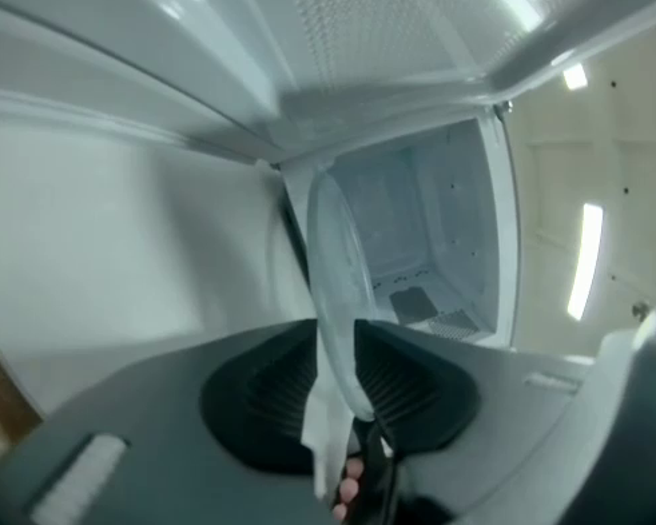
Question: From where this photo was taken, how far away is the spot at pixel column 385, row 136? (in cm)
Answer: 15.4 cm

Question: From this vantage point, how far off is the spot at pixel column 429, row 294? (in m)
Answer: 0.358 m

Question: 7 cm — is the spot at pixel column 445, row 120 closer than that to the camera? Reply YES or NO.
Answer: NO

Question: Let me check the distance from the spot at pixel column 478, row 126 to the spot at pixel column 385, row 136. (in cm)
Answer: 10.0 cm

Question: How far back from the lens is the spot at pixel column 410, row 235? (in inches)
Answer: 16.1 in

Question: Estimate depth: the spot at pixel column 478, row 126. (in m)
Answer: 0.140 m

